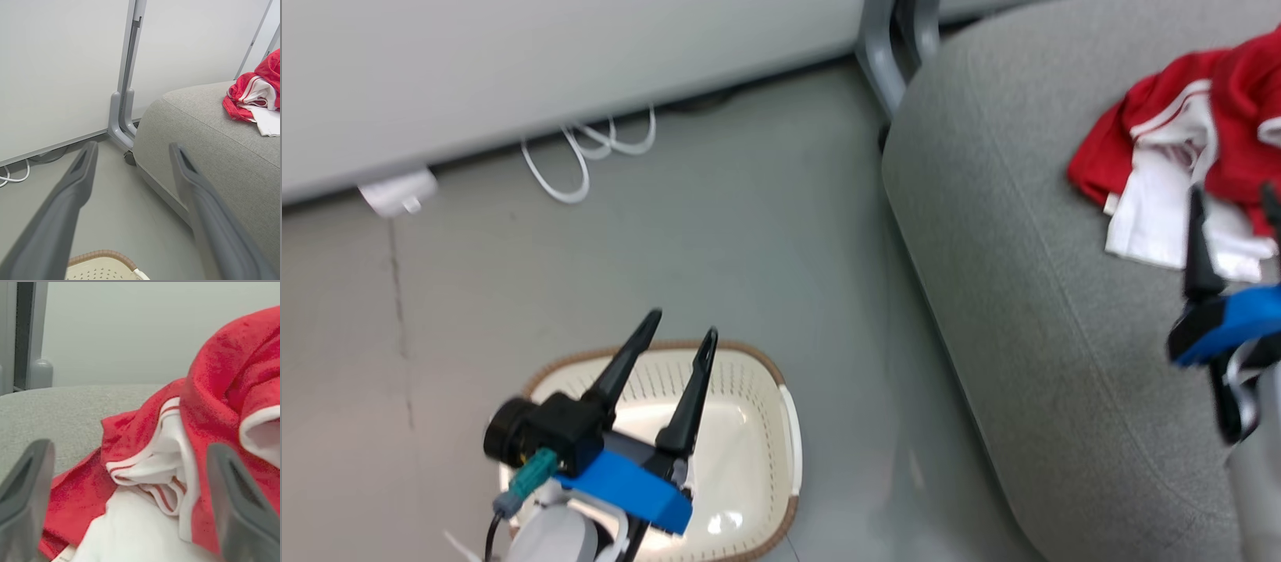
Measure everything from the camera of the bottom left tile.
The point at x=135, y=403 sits 14.7 inches from the camera.
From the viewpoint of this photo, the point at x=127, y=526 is 8.7 inches away.
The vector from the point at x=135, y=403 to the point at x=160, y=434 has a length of 6.2 inches.
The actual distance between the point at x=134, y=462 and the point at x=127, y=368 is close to 20.5 inches.
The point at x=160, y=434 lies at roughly 8.6 inches from the camera.
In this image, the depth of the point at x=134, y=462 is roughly 9.1 inches.
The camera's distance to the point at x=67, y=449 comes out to 11.7 inches.
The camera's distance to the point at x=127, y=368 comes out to 29.1 inches.
